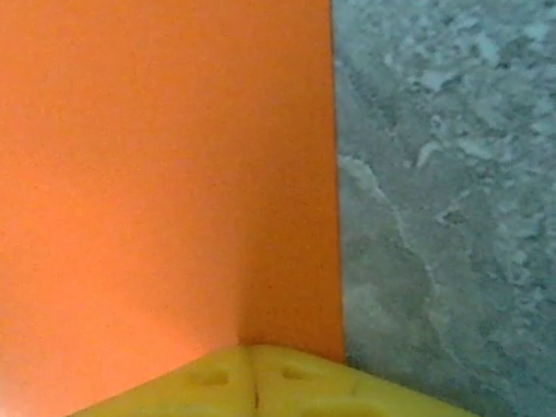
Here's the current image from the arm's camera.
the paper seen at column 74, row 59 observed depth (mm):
77
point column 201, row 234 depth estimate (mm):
84
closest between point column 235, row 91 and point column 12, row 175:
point column 235, row 91
